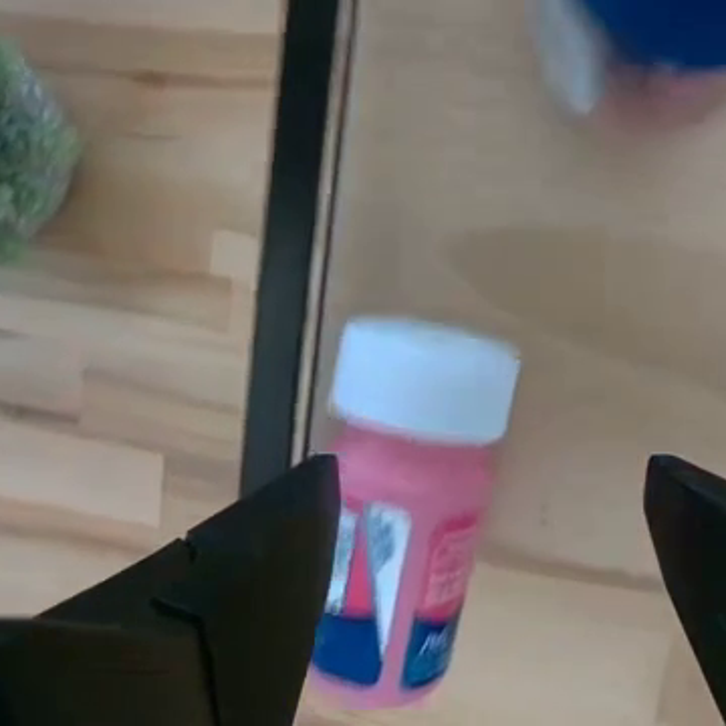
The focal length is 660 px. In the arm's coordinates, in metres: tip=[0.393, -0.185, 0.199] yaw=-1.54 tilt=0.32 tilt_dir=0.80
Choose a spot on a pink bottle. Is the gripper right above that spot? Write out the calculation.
Pink bottle: pixel (424, 386)
Where the gripper would land: (528, 416)
Gap right in the picture ≈ -0.017 m
Gap up in the picture ≈ 0.013 m
Picture right, in the arm's axes = (cos(yaw), sin(yaw)) = (cos(-1.54), sin(-1.54)) = (0.031, -1.000)
Picture up, in the arm's axes = (-sin(yaw), cos(yaw)) = (1.000, 0.031)
Move = gap right × picture right + gap up × picture up = -0.017 × (0.031, -1.000) + 0.013 × (1.000, 0.031) = (0.012, 0.017) m
Goal = tip + move = (0.393, -0.185) + (0.012, 0.017) = (0.405, -0.168) m
Distance to move = √(0.012² + 0.017²) = 0.021 m
Lined up (within 0.02 m)? 0.021 ≥ 0.02, so no
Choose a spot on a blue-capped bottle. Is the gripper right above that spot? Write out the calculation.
Blue-capped bottle: pixel (652, 61)
Where the gripper would land: (528, 416)
Gap right in the picture ≈ 0.021 m
Gap up in the picture ≈ 0.061 m
Picture right, in the arm's axes = (cos(yaw), sin(yaw)) = (cos(-1.54), sin(-1.54)) = (0.031, -1.000)
Picture up, in the arm's axes = (-sin(yaw), cos(yaw)) = (1.000, 0.031)
Move = gap right × picture right + gap up × picture up = 0.021 × (0.031, -1.000) + 0.061 × (1.000, 0.031) = (0.062, -0.019) m
Goal = tip + move = (0.393, -0.185) + (0.062, -0.019) = (0.455, -0.204) m
Distance to move = √(0.062² + (-0.019)²) = 0.065 m
Lined up (within 0.02 m)? 0.065 ≥ 0.02, so no
